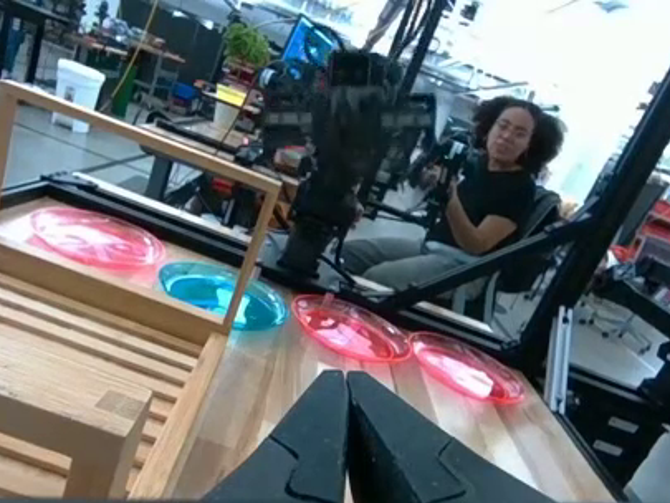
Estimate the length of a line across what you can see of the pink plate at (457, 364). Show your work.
Actual span ≈ 15.7 cm
Edge pixels: (411, 342), (523, 398)
Apparent span = sqrt((523 - 411)^2 + (398 - 342)^2) = 125 px
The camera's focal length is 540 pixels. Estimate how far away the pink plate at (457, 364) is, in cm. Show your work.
Depth = focal length * actual span / apparent span = 540 * 15.7 / 125 = 67.8 cm
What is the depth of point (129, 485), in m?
0.31
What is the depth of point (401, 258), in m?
2.25
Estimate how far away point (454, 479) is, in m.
0.06
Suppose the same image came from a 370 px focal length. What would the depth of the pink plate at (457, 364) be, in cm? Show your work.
Depth = focal length * actual span / apparent span = 370 * 15.7 / 125 = 46.5 cm
